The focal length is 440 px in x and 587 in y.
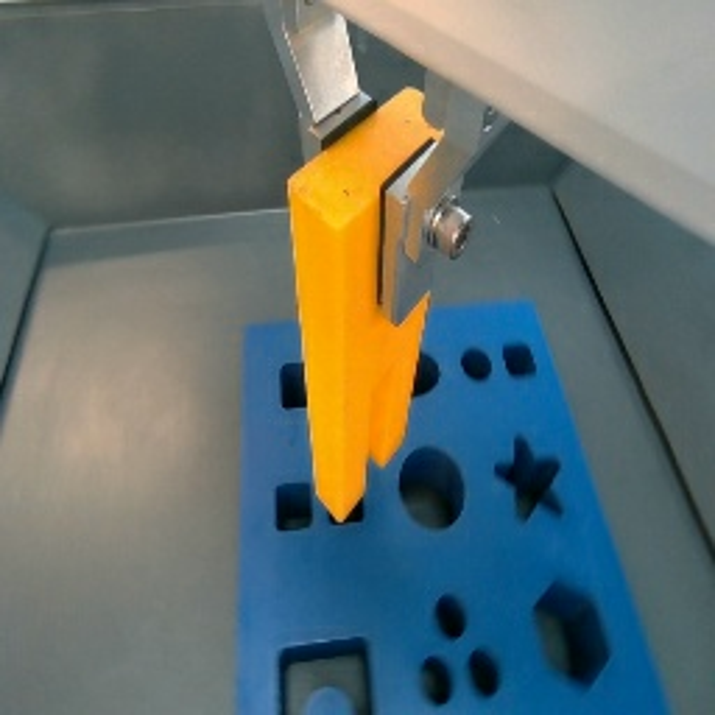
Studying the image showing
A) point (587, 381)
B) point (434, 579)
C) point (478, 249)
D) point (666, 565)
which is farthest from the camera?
point (478, 249)

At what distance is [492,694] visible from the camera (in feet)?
0.761

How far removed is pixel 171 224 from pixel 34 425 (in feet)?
0.620

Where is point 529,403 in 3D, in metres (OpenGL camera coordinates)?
(0.127, -0.025, -0.307)

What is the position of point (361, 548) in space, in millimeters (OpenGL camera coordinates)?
(7, -86, -261)

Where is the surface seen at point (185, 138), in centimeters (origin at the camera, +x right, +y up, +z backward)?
(-15.4, 15.4, -40.7)

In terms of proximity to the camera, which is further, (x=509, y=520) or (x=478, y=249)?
(x=478, y=249)

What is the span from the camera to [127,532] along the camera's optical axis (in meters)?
0.310

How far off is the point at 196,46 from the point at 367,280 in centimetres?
32.2

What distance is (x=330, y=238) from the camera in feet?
0.386

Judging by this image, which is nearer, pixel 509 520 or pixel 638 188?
pixel 638 188

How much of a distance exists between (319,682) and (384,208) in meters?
0.239

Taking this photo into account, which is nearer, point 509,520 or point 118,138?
point 509,520

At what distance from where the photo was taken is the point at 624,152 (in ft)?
0.208

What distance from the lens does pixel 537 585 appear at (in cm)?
25.4

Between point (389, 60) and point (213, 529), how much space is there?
34.0cm

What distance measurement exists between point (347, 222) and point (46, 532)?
31.4cm

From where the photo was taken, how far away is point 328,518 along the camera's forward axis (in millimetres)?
271

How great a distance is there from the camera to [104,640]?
0.279 m

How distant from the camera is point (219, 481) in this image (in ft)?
1.075

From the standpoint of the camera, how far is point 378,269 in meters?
0.136

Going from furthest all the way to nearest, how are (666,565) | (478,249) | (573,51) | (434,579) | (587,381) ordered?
(478,249)
(587,381)
(666,565)
(434,579)
(573,51)

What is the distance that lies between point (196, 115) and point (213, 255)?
0.097 meters
